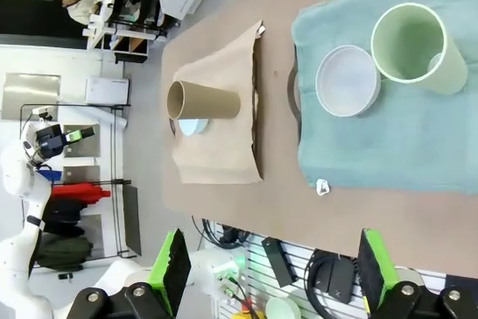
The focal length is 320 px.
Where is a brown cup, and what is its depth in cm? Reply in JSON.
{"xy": [189, 100], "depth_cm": 64.4}
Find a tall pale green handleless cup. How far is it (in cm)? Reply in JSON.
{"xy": [415, 52], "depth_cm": 37.8}
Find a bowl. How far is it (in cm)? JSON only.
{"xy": [348, 79], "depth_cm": 51.1}
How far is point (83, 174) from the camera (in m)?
3.68
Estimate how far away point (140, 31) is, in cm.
289.1
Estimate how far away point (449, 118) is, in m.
0.40
